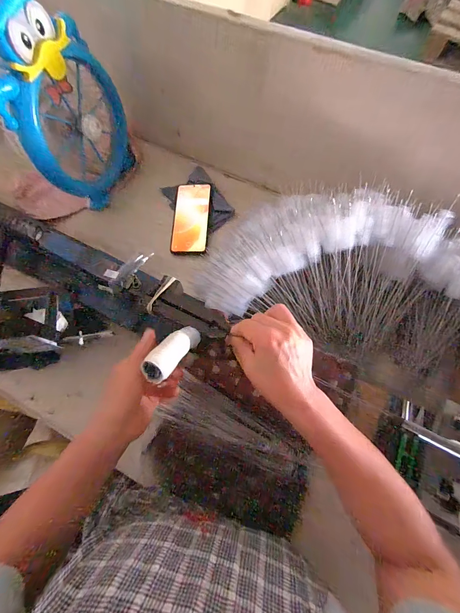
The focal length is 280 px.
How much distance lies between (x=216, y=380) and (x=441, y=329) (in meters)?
0.379

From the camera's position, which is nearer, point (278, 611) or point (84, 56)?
point (278, 611)

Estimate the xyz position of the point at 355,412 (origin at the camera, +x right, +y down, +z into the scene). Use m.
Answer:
(0.186, 0.157, 0.409)

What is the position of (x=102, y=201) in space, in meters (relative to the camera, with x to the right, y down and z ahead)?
(-0.278, -0.230, 0.601)

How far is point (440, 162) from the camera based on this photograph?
469 millimetres

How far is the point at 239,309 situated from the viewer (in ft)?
1.430

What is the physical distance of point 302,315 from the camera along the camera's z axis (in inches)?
17.69

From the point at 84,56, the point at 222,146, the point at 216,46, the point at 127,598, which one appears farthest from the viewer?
the point at 222,146

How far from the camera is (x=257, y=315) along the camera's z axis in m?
0.323

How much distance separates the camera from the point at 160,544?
0.252 m

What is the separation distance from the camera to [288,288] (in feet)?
1.398

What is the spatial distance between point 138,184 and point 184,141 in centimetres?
14.9

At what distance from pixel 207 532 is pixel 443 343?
1.458 feet

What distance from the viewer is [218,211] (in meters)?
0.585

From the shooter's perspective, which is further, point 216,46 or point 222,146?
point 222,146

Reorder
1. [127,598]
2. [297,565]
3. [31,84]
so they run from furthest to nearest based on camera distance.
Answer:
[31,84], [297,565], [127,598]

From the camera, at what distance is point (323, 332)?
18.27 inches

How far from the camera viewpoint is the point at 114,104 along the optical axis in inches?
21.48

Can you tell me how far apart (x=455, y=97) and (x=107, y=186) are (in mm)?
641

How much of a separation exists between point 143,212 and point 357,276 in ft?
1.665

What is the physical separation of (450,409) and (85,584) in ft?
1.513

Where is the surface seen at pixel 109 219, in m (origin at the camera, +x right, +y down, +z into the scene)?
(-0.277, -0.200, 0.636)

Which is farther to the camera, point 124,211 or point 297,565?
point 124,211
